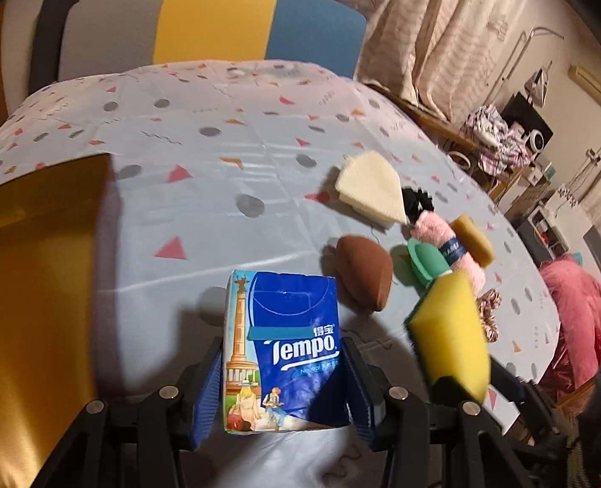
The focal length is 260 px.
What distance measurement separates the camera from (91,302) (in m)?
0.096

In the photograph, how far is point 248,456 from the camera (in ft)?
0.374

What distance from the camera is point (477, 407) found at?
0.059 m

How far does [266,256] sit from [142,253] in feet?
0.342

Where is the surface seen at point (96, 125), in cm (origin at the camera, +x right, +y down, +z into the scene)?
(-31.5, -20.3, 28.6)

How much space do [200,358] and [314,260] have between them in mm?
131

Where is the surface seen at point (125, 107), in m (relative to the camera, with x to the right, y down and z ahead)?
(-0.310, -0.263, 0.348)

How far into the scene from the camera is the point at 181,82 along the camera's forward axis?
1.466ft

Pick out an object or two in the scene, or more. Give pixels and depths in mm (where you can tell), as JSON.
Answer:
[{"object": "blue Tempo tissue pack", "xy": [282, 350], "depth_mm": 99}, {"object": "gold tray", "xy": [22, 307]}, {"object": "patterned tablecloth", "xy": [203, 180], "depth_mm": 254}, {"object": "brown egg-shaped sponge", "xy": [367, 272], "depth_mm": 208}]

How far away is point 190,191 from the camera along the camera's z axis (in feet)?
0.782

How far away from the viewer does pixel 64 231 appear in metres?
0.165

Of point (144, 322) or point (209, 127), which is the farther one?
point (209, 127)

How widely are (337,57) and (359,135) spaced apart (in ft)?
2.015

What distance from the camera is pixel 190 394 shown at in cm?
6.8

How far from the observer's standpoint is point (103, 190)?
0.472ft

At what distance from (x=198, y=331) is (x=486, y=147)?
1.867 metres

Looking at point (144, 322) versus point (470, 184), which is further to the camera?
point (470, 184)

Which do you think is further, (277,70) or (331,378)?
(277,70)
